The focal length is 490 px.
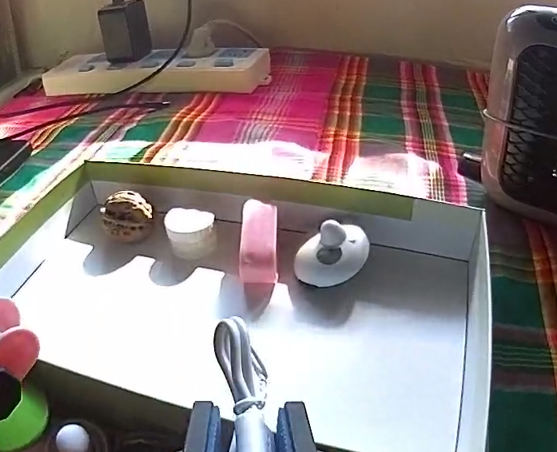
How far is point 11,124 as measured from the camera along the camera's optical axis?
46.2cm

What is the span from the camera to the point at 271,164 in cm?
34.8

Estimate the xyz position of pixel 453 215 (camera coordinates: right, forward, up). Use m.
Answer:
(0.090, 0.243, 0.007)

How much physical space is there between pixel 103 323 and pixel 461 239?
0.190 metres

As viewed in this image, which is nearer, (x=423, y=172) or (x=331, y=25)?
(x=423, y=172)

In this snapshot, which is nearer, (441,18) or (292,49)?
(441,18)

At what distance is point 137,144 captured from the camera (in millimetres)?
385

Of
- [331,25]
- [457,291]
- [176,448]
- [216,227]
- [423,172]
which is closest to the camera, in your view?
[176,448]

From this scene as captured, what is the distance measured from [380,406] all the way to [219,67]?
368 mm

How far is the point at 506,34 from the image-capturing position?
248 millimetres

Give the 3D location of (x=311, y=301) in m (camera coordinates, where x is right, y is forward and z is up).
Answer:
(0.016, 0.237, -0.037)

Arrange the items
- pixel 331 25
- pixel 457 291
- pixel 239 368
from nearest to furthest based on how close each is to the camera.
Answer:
pixel 239 368 → pixel 457 291 → pixel 331 25

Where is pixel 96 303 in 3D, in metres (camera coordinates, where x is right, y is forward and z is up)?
(-0.095, 0.242, -0.039)

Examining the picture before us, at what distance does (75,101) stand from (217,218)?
0.306 metres

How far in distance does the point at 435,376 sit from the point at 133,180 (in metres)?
0.207

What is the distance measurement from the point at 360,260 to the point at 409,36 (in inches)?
15.66

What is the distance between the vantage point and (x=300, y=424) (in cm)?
10.4

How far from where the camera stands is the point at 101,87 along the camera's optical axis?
496mm

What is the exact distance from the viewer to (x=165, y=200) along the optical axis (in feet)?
0.971

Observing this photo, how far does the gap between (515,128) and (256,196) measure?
0.511ft

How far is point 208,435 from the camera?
0.325ft

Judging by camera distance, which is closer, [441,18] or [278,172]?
[278,172]

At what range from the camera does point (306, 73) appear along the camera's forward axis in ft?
1.660
